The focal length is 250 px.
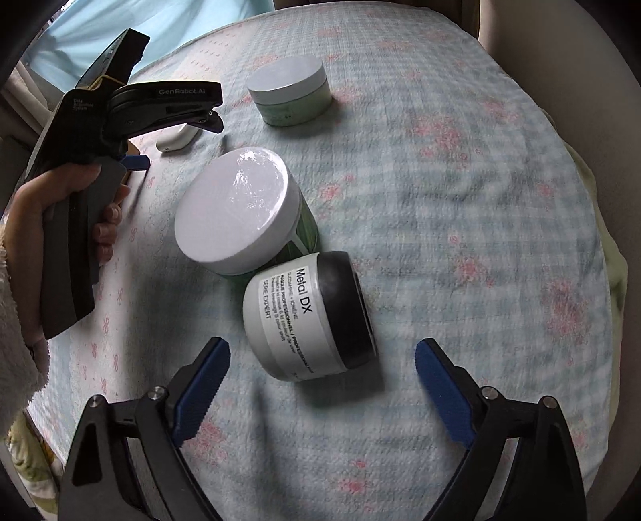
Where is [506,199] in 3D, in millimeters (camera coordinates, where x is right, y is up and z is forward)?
(127, 51, 126)

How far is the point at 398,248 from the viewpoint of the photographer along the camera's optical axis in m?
0.13

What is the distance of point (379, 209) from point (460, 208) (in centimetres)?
5.2

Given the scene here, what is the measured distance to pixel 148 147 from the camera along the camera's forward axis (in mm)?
226

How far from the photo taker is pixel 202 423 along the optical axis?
0.12 meters

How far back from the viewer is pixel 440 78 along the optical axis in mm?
168

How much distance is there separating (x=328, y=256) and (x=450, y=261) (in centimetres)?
7.5

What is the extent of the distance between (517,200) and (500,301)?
75mm

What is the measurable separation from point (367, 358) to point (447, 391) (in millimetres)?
36

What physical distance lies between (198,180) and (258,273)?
68mm

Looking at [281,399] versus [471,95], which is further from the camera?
[471,95]

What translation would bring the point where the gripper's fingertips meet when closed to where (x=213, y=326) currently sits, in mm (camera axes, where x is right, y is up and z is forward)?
(-69, 3, 13)

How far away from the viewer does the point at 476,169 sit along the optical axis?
13.6cm

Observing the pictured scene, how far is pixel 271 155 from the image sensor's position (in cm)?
11.1

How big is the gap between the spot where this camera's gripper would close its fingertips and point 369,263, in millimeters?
50

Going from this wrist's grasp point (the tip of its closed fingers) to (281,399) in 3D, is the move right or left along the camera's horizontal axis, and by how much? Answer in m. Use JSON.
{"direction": "left", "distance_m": 0.023}

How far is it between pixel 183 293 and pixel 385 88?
0.24m

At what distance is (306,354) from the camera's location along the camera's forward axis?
0.285ft

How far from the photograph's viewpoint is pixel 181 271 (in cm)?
16.0

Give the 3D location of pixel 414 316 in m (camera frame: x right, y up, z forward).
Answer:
(0.049, -0.022, 0.121)

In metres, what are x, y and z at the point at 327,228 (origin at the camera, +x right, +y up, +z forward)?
(0.004, 0.027, 0.146)

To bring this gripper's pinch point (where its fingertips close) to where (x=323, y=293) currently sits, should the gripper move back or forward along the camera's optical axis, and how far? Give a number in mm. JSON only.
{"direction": "back", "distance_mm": 43}

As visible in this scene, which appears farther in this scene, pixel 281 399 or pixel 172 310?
pixel 172 310

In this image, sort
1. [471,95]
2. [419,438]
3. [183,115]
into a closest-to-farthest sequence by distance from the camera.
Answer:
[419,438], [183,115], [471,95]

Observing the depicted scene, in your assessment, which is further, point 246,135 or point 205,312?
point 246,135

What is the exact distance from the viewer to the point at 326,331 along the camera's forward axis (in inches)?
3.32

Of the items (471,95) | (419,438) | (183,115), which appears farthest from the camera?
(471,95)
